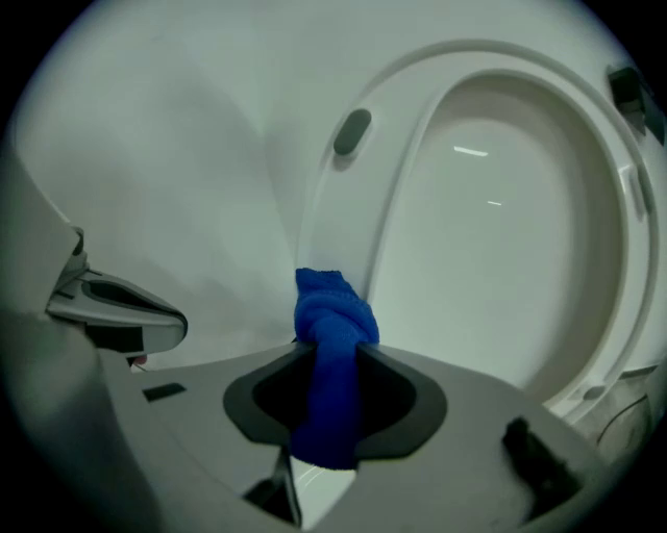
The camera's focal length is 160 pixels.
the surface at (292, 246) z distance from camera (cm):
62.0
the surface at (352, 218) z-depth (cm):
11.7
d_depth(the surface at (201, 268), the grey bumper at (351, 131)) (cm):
27.9
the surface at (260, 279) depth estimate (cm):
55.6
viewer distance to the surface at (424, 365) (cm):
6.1
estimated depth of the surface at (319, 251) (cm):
14.1
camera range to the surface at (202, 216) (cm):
35.5
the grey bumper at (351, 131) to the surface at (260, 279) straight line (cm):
56.7
